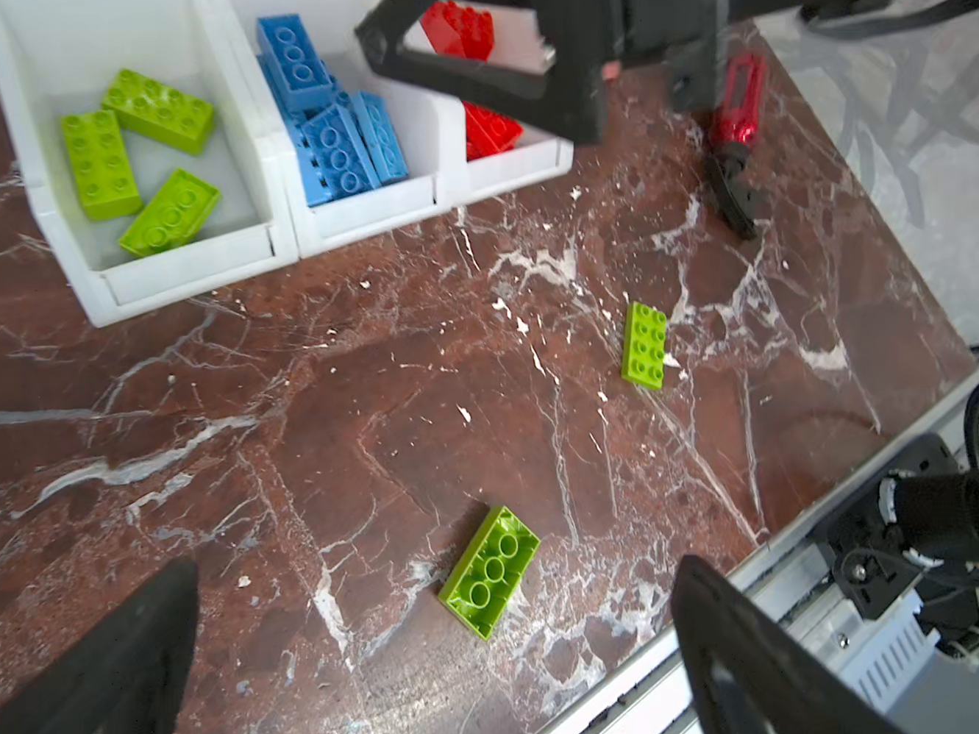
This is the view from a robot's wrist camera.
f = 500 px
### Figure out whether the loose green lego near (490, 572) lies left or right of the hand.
Right.

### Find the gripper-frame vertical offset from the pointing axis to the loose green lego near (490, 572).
Down: 0.190 m.

